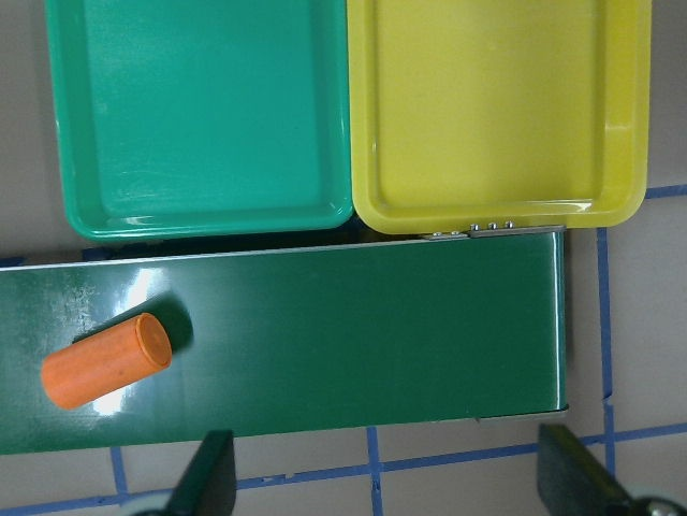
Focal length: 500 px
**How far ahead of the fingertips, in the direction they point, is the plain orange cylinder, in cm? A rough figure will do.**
21 cm

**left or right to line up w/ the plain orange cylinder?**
left

